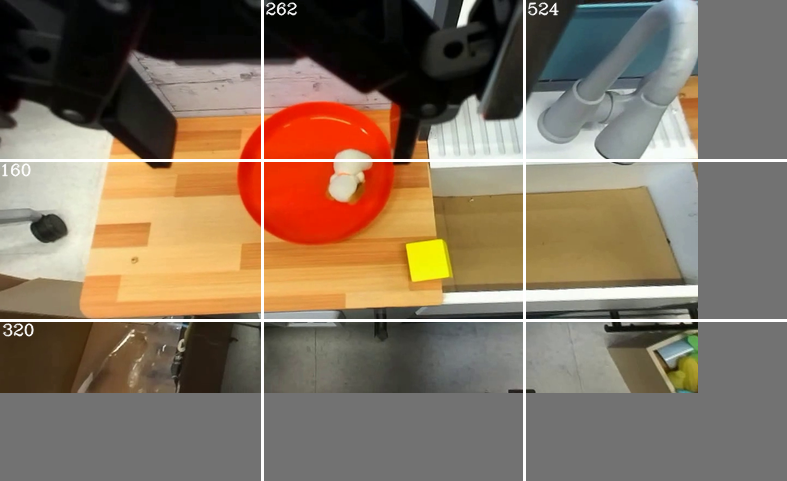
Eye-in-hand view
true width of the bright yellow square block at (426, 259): 43 mm
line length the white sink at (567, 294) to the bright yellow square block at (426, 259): 171 mm
